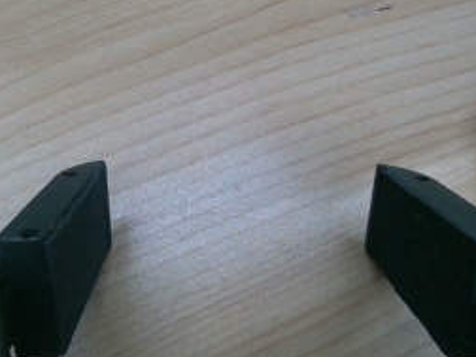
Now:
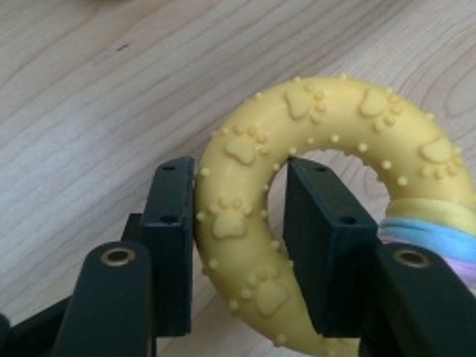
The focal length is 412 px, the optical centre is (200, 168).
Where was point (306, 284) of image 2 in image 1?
on the gripper
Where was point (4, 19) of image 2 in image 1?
out of view
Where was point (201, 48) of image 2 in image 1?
[475, 26]
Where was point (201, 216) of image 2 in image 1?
moved
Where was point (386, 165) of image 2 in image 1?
out of view
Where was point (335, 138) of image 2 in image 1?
out of view
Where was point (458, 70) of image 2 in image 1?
out of view
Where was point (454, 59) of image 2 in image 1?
out of view
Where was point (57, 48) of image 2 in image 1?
out of view
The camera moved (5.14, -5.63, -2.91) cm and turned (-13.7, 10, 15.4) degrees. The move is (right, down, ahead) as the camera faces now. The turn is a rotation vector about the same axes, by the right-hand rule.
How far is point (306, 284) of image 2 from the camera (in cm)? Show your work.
In image 1: it moves with the camera, so can't triangulate
Depth ≈ 8.0 cm
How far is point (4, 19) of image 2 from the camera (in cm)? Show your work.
In image 1: out of view, so can't triangulate
Depth ≈ 16.8 cm
